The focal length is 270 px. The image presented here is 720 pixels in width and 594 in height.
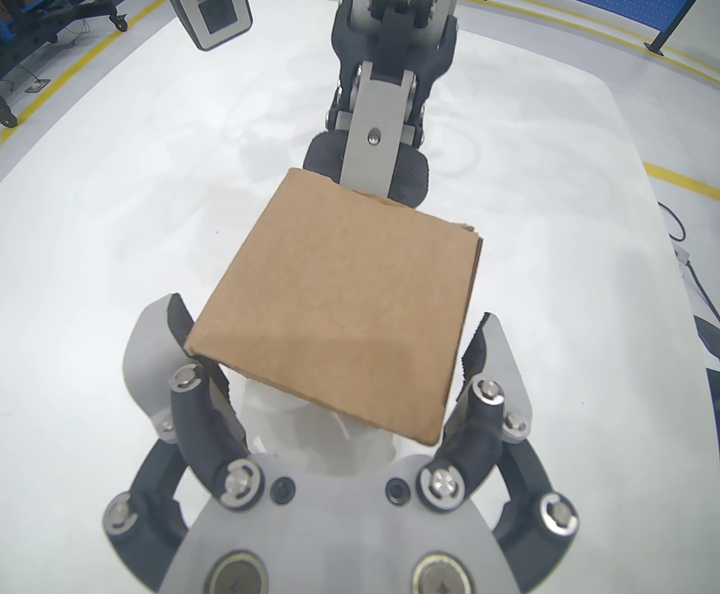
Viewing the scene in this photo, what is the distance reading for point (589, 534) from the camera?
0.134 metres

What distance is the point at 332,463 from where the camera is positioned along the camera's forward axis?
0.459 ft

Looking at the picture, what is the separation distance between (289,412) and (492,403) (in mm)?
107

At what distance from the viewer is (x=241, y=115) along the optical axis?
0.245 metres

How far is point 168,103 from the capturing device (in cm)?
24.6

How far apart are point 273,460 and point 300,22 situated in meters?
0.476

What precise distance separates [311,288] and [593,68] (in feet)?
8.470

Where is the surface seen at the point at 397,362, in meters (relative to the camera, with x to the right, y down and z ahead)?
(0.017, 0.019, 0.086)

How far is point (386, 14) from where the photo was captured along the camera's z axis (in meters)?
0.088

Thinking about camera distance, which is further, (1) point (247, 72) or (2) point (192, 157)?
(1) point (247, 72)

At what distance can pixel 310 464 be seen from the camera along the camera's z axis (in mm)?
139

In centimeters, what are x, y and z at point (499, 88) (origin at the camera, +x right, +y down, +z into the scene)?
(18.2, -25.1, 29.9)

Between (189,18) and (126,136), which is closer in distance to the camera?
(189,18)

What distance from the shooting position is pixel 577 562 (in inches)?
5.03

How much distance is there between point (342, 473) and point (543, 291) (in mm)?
187

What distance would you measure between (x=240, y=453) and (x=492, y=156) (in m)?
0.304

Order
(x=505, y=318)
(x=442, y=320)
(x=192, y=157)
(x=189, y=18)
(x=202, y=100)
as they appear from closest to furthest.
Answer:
(x=442, y=320) < (x=189, y=18) < (x=505, y=318) < (x=192, y=157) < (x=202, y=100)

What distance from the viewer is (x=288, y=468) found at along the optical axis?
62mm

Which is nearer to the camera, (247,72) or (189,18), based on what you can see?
(189,18)

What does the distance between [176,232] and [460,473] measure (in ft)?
0.708

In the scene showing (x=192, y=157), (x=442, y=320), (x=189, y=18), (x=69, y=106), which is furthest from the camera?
(x=69, y=106)

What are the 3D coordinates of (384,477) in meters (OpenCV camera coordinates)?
(0.009, 0.040, 0.060)

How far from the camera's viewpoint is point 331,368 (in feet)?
0.274
